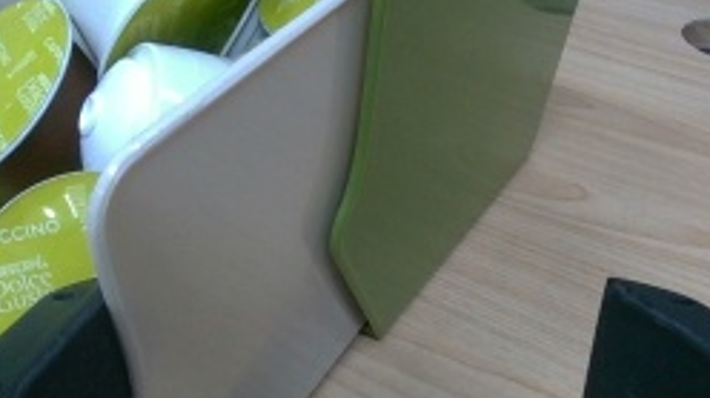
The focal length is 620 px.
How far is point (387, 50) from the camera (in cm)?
11.1
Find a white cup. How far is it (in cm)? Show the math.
Location: (161, 73)
Edge pixels: (81, 141), (191, 49)
Size in the image = sqrt((191 - 81)^2 + (141 - 49)^2) = 143 px
Physical size: about 3.1 cm
Distance = focal length * physical size / size in the image = 620 * 3.1 / 143 = 13.4 cm
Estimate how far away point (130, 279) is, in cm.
7.6
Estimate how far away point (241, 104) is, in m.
0.09
